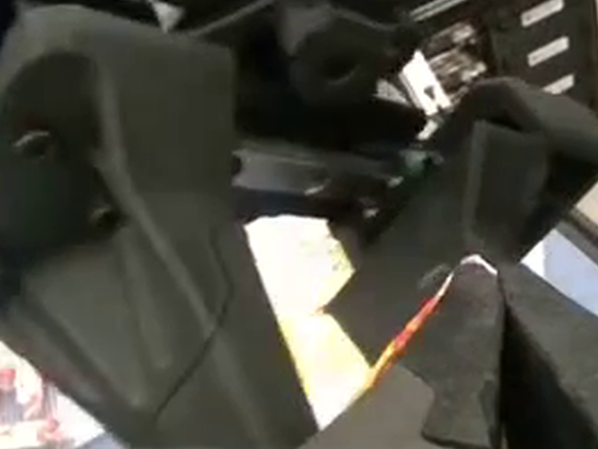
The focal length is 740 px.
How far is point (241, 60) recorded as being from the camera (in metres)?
0.142

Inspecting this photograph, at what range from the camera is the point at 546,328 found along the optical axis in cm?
8.0

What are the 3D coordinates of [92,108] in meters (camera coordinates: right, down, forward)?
(-0.027, -0.016, 0.105)

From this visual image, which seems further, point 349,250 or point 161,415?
point 349,250

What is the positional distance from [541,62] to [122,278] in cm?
63.1

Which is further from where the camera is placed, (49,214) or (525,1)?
(525,1)

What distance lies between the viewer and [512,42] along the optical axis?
25.88 inches

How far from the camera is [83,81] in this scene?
0.102 metres

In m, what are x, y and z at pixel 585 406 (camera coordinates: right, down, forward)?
(0.025, 0.016, 0.063)

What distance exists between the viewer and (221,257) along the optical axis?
108mm

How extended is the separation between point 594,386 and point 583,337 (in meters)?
0.012

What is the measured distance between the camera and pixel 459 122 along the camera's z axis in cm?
18.0

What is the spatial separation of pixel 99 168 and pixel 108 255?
0.017 meters

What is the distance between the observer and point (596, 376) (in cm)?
6.8

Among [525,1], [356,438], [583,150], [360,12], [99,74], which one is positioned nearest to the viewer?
[356,438]

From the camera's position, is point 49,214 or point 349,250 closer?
point 49,214

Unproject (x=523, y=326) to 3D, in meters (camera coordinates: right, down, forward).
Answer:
(0.026, 0.012, 0.082)

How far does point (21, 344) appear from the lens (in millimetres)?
129

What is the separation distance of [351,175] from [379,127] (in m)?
0.013

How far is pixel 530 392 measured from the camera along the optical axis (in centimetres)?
8.2

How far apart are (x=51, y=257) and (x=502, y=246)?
83 millimetres

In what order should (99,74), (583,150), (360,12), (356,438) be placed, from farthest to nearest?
1. (583,150)
2. (360,12)
3. (99,74)
4. (356,438)
